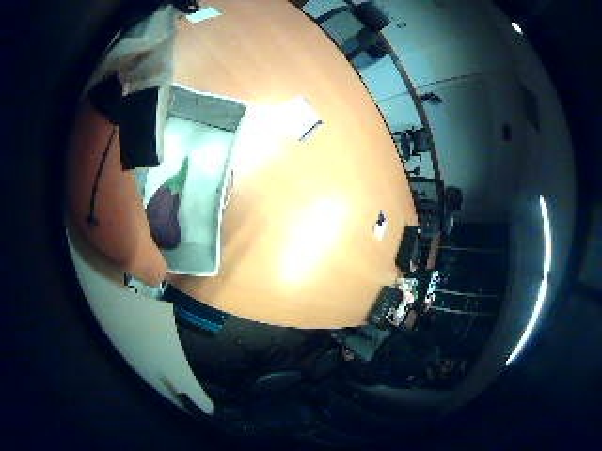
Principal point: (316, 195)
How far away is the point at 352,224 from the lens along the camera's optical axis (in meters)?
0.683

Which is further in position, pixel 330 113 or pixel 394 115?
pixel 394 115

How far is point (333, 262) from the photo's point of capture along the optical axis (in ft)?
1.954

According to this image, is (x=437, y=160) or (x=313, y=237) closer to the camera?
(x=313, y=237)

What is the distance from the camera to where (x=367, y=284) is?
0.767 metres

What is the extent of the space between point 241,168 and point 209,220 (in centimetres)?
17.8

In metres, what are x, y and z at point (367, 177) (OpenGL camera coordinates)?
(0.311, 0.081, -0.783)

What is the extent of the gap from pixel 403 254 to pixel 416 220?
0.676m

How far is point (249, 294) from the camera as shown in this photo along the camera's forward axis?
0.362 m

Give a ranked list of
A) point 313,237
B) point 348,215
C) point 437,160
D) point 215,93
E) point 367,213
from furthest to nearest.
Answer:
point 437,160, point 367,213, point 348,215, point 313,237, point 215,93

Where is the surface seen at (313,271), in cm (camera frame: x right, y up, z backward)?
(-0.7, -33.2, -52.4)

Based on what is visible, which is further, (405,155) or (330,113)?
(405,155)

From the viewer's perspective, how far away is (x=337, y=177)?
2.070ft

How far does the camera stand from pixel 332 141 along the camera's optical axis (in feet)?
2.044

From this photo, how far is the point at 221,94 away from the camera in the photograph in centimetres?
33.2

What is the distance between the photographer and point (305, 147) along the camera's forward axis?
533 mm

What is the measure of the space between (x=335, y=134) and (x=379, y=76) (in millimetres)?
2310

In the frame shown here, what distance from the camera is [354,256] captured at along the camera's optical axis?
0.685 metres

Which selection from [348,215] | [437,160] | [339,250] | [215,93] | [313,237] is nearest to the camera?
[215,93]

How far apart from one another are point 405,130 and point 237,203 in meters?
2.745

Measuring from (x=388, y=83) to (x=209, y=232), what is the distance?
9.541ft

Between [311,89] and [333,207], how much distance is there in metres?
0.564

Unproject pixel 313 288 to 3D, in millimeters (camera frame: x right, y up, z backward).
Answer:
(-7, -417, -518)
